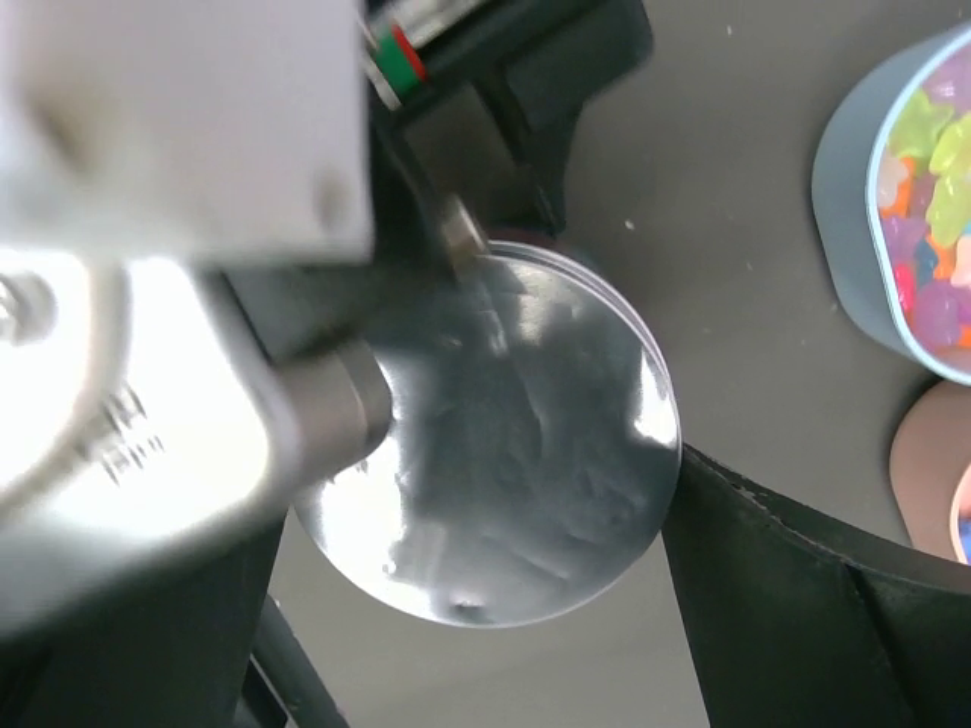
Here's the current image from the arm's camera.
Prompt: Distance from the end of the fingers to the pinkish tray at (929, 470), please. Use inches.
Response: 6 in.

